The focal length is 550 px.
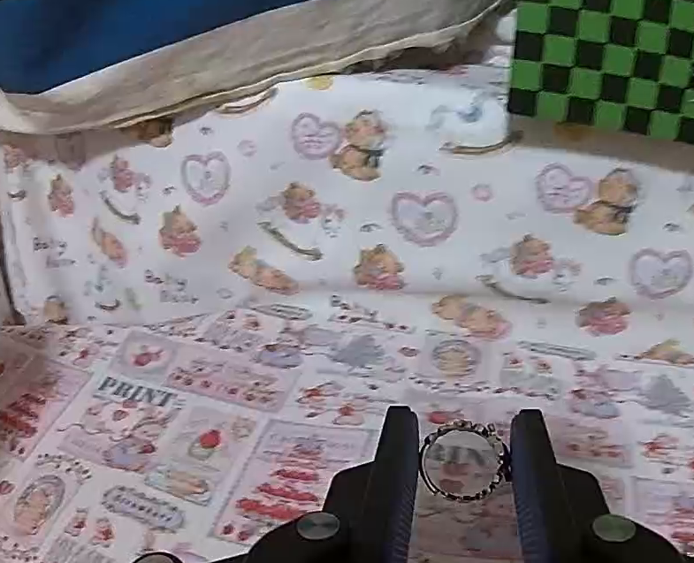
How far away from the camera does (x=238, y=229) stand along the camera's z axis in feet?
1.060

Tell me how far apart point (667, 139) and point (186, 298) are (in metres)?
0.306

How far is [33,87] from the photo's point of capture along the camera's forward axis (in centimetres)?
27.2

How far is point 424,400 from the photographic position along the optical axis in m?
0.264

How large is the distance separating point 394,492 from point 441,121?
0.211 m

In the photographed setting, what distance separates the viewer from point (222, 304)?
1.157 ft

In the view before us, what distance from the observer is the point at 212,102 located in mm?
291

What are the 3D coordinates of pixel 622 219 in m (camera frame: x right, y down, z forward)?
(0.139, -0.032, 0.250)

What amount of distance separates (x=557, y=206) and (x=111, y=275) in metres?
0.307

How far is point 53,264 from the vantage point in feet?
1.280

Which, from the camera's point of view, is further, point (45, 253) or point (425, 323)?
point (45, 253)

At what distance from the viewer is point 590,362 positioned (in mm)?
284

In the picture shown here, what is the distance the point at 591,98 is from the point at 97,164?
12.06 inches

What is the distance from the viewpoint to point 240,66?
26.9 centimetres

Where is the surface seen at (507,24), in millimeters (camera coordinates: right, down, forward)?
(93, -160, 298)

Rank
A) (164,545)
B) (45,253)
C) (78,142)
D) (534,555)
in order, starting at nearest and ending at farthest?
(534,555)
(164,545)
(78,142)
(45,253)

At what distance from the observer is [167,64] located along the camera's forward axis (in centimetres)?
26.3

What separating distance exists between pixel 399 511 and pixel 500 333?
0.240 meters

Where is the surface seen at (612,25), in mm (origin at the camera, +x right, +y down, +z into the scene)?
(106, -109, 188)

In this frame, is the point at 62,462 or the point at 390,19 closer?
the point at 62,462

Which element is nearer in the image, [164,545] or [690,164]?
[164,545]

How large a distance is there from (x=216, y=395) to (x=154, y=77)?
0.172 metres

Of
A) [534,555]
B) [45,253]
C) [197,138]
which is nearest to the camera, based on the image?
[534,555]
